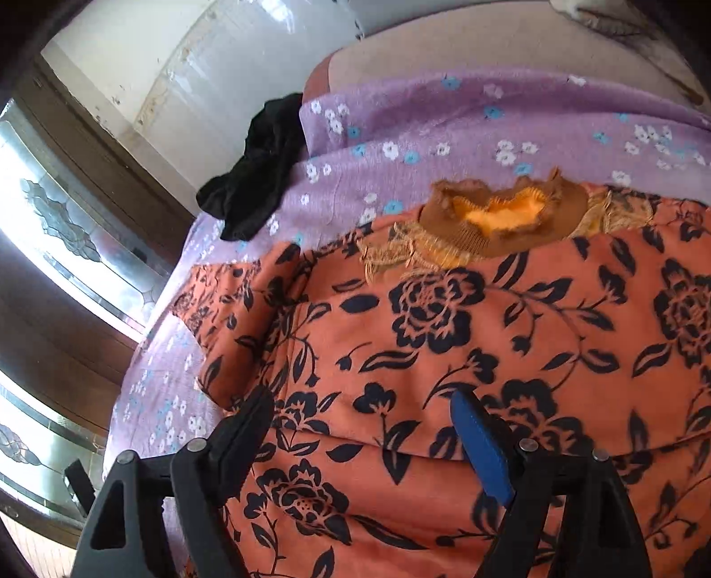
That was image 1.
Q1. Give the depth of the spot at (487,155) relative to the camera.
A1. 25.0 cm

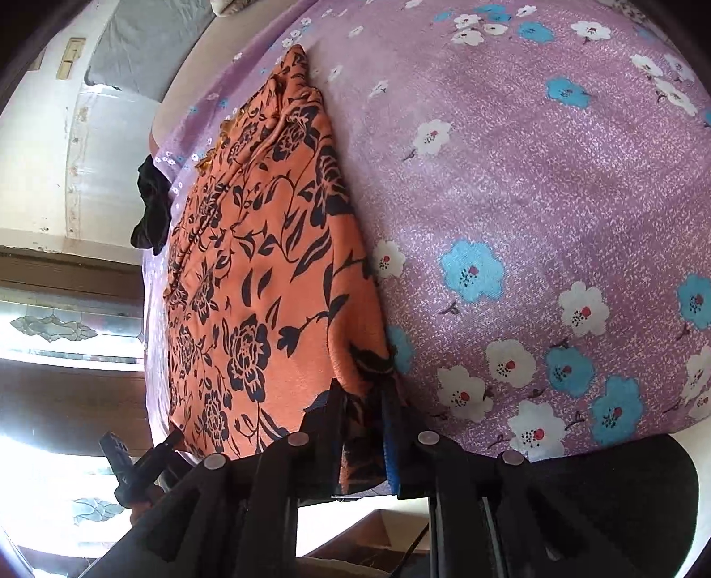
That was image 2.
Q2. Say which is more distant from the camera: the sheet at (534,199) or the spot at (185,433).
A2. the spot at (185,433)

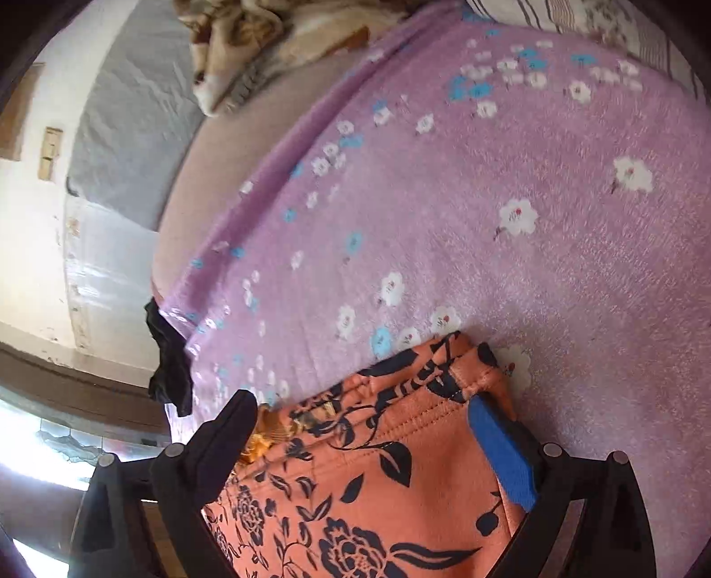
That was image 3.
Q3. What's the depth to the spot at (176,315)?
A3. 52.2 cm

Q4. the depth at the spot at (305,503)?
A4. 15.9 cm

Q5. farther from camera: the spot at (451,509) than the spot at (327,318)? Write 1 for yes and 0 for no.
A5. 0

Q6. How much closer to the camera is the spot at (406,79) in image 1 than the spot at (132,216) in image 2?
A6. 75.8 cm

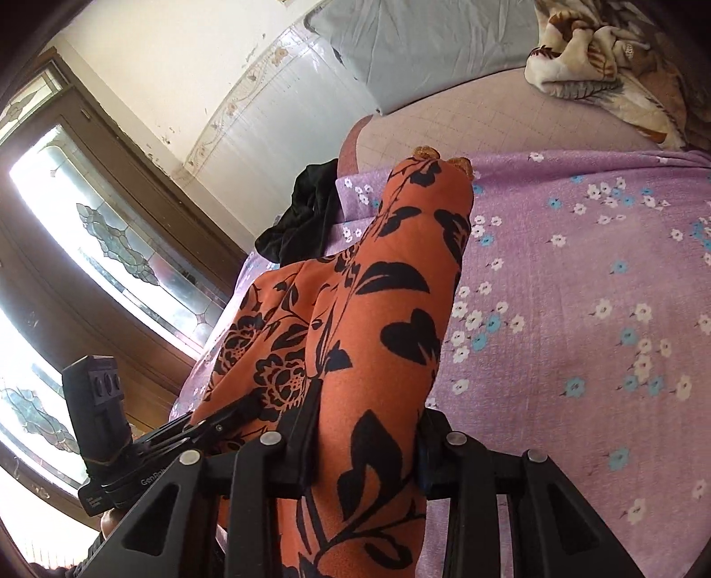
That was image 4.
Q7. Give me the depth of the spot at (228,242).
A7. 128.0 cm

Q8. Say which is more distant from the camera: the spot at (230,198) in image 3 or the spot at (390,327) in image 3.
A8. the spot at (230,198) in image 3

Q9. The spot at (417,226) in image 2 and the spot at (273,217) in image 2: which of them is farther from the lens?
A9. the spot at (273,217) in image 2

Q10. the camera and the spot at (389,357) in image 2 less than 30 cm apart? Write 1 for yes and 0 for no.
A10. 1

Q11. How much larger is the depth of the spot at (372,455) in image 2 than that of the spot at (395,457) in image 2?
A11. 3.8 cm

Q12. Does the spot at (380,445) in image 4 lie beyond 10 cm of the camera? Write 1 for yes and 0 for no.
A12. 0

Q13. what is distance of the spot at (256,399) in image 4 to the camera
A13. 18.5 cm

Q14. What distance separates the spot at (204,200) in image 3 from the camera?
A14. 39.1 cm

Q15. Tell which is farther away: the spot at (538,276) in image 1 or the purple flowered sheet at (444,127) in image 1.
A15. the purple flowered sheet at (444,127) in image 1

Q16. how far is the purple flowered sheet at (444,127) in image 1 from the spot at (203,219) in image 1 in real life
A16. 68.4 cm

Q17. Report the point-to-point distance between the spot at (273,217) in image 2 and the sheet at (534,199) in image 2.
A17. 19.1 cm

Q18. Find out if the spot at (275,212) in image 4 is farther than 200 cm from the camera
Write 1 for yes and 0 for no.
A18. 0

